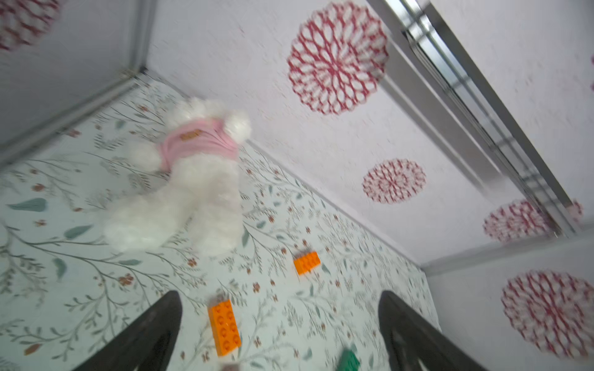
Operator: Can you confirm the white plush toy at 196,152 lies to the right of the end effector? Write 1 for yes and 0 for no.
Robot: 0
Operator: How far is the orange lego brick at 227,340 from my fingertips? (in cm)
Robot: 28.7
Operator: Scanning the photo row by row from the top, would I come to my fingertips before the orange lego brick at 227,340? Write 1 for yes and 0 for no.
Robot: 1
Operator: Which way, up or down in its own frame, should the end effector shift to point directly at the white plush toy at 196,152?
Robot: down
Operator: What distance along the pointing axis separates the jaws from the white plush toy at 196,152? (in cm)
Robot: 27.3
